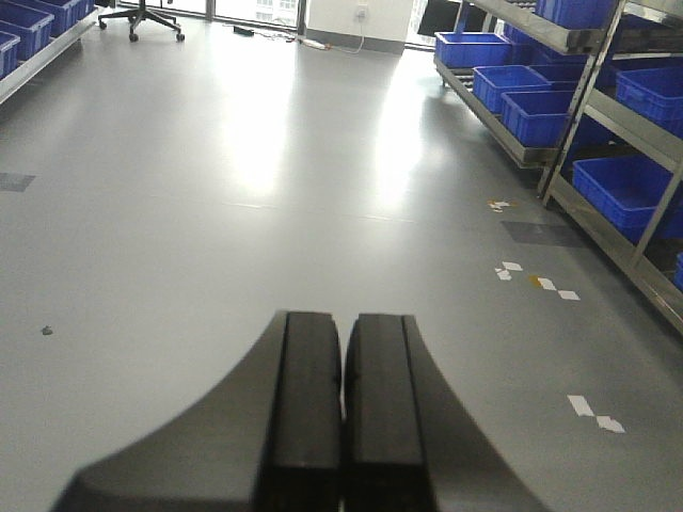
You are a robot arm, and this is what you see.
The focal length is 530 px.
Please estimate how far the surface at 25,489 lies from the surface at 306,134. In feet, please. A rough figure will do.
=> 7
Please estimate how far the surface at 464,154 lies from the surface at 159,282. In feet, please. A rough figure will do.
=> 6
Please estimate how far the surface at 78,164 lies from the surface at 92,284. In feet, please. A rough figure will do.
=> 3
Quick one: the surface at 159,282 nearer the lens than the surface at 306,134?
=> yes
i need the depth for the surface at 78,164
In feet, please. A rough figure will do.
=> 7
With the surface at 454,417 as zero, what's the depth of the surface at 464,154? In feet, please. A rough figure will do.
=> 9
Check: the surface at 92,284 nearer than 3 ft to camera?
=> no
Depth of the surface at 25,489 from the viewer? In feet, please. A rough figure will do.
=> 3
